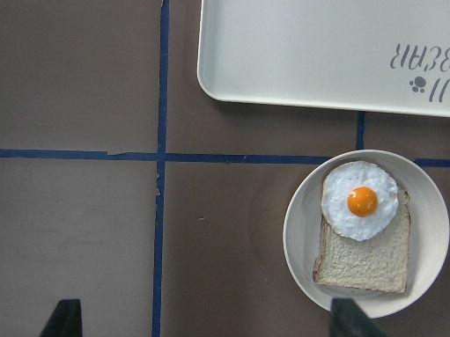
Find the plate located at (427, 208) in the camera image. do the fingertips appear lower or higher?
lower
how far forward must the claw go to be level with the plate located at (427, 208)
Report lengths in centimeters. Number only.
31.9
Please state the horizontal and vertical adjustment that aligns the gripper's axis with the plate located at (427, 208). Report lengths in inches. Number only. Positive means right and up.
11.3, -1.2
